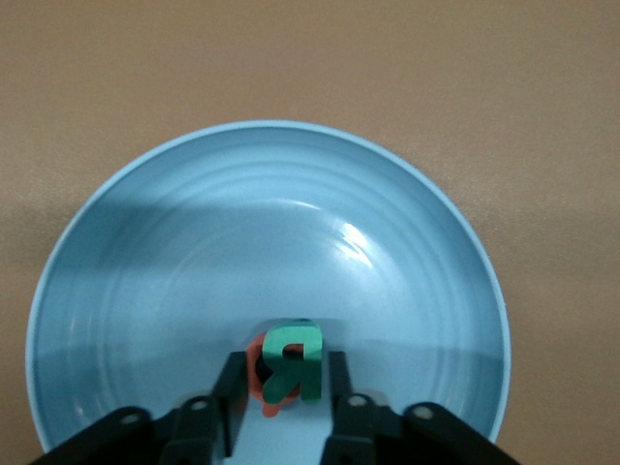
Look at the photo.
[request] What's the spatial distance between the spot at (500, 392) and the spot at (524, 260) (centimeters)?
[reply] 6.2 centimeters
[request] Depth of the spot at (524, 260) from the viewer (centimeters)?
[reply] 17.6 centimeters
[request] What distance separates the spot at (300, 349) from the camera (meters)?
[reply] 0.156 meters
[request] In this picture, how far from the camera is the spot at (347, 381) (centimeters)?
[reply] 13.2 centimeters
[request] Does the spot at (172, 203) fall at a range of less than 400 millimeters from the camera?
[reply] yes
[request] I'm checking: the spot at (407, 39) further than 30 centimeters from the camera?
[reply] no
